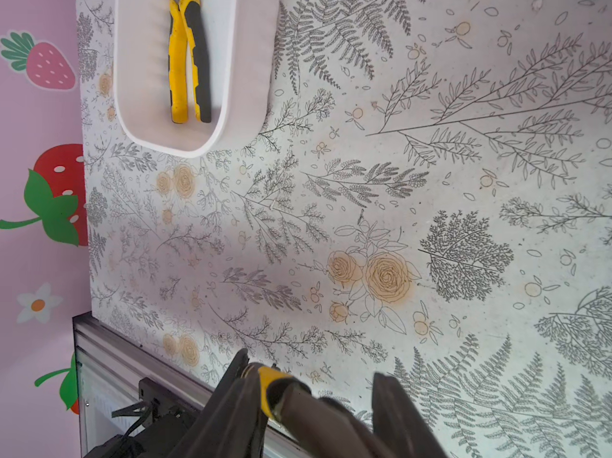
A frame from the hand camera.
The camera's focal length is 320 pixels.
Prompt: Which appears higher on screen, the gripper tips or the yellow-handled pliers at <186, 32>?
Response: the yellow-handled pliers at <186, 32>

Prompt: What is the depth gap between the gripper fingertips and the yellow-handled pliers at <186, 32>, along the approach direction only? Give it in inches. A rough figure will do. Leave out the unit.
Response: 12

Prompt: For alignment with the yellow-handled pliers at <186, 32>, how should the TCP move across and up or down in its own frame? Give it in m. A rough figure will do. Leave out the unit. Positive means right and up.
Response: -0.13, 0.10

